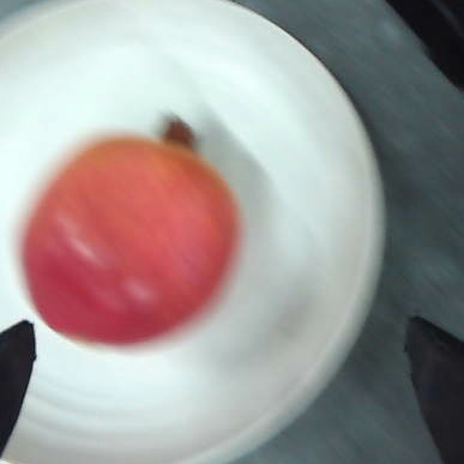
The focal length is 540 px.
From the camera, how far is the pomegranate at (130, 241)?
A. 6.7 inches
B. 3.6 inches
A.
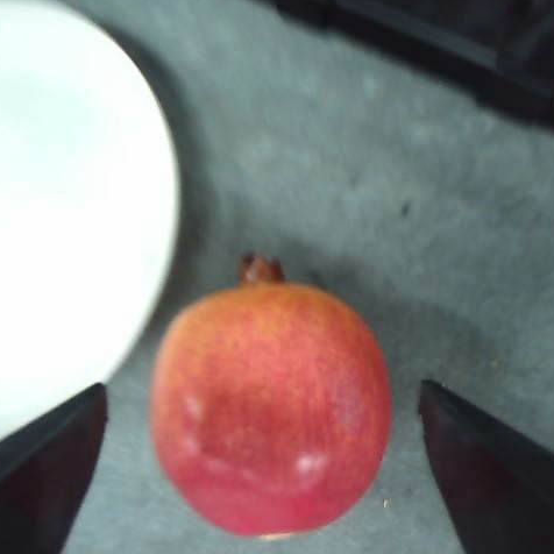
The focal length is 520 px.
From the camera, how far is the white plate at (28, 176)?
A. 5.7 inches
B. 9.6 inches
B.
